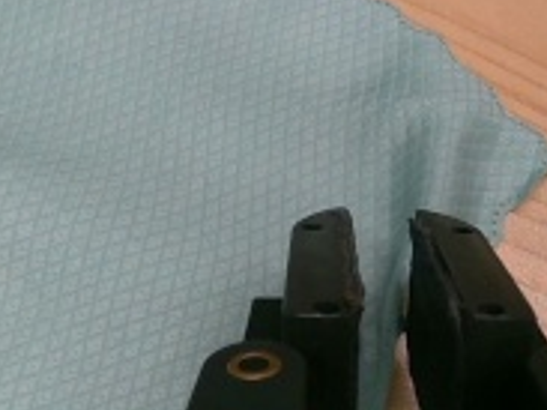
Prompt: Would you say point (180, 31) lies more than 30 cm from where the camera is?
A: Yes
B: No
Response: B

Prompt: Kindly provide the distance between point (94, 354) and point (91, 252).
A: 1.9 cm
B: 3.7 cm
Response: A

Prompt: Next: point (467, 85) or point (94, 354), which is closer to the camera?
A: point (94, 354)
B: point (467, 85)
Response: A

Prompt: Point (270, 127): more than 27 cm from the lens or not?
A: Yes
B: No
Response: B

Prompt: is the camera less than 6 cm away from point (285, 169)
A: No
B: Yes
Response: A

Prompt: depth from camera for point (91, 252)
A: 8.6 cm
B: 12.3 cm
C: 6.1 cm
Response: B

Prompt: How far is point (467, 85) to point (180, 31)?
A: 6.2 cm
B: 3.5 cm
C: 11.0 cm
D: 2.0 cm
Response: A

